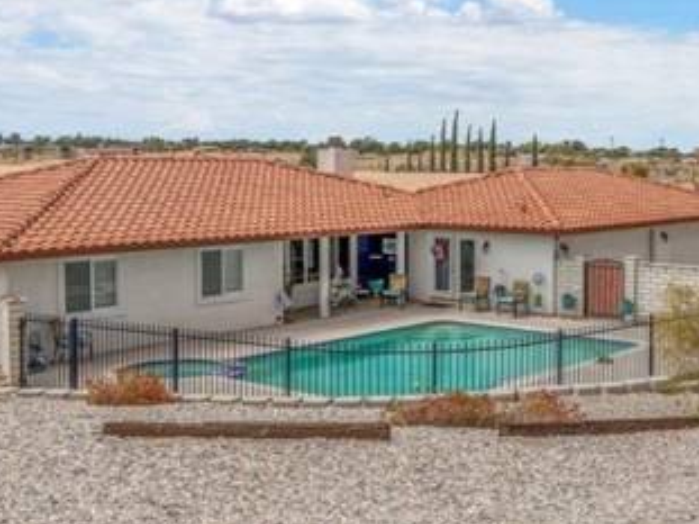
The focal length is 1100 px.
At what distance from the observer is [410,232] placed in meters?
33.8

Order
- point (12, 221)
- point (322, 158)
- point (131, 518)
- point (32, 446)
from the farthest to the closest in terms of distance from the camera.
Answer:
point (322, 158) → point (12, 221) → point (32, 446) → point (131, 518)

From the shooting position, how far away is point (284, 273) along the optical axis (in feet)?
99.0

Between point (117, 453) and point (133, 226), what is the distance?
1223 centimetres

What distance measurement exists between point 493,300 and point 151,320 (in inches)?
395

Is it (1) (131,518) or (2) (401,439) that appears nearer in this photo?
(1) (131,518)

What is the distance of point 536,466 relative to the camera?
14122mm

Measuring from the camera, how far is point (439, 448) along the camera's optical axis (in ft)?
49.7

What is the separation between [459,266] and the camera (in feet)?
108

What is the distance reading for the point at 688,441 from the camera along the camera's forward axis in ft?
50.7

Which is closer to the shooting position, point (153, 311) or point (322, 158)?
point (153, 311)

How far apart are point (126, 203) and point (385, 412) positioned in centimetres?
1268

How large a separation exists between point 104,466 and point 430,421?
486 cm

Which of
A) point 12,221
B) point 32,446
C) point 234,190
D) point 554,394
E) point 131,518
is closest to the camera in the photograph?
point 131,518

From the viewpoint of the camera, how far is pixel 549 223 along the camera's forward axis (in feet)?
99.5

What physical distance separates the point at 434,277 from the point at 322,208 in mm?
4104

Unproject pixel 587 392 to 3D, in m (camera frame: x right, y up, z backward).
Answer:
(4.30, -2.37, -19.60)

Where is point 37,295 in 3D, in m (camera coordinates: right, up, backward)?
(-6.36, -0.68, -24.23)

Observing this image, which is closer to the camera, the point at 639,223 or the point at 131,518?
the point at 131,518

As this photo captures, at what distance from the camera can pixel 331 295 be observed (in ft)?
105

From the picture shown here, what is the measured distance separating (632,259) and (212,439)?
16.3 m

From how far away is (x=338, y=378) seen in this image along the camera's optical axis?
23.3m

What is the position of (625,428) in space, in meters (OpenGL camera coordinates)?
(4.08, -2.47, -15.96)
